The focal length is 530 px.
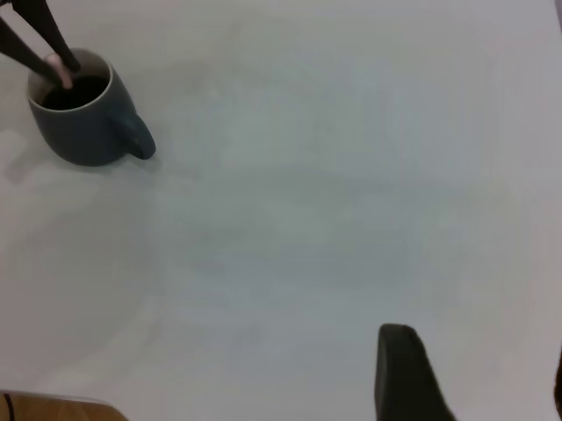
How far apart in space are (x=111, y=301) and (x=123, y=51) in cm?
32.3

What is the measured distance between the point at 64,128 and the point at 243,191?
0.187 m

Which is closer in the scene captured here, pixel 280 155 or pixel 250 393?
pixel 250 393

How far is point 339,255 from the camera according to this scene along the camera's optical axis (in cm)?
53.5

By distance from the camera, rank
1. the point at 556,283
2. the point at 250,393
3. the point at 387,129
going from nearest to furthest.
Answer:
the point at 250,393 → the point at 556,283 → the point at 387,129

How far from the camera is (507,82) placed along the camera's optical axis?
0.653 m

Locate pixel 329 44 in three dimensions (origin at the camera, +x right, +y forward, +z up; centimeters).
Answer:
(6.7, 67.6, 21.6)

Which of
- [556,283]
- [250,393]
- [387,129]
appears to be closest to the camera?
[250,393]

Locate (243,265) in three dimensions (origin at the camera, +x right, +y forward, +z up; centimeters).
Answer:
(-3.2, 52.8, -5.0)

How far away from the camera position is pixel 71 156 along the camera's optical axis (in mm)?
567

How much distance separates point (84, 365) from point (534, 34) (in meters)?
0.658

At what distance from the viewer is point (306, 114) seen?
2.036 feet

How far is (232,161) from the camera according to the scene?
587 millimetres

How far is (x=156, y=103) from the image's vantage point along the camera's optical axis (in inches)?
24.55

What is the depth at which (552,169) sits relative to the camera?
0.593m

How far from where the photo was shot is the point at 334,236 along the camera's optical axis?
21.48 inches

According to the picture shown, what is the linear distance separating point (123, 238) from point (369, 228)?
0.250 meters

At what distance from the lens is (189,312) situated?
50.4 centimetres

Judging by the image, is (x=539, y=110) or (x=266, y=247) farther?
(x=539, y=110)

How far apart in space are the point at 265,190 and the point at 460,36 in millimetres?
340

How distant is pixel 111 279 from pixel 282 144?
0.233 meters

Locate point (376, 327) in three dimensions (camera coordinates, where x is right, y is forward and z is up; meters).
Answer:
(0.093, 0.501, -0.106)

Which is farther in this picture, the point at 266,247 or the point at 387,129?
the point at 387,129
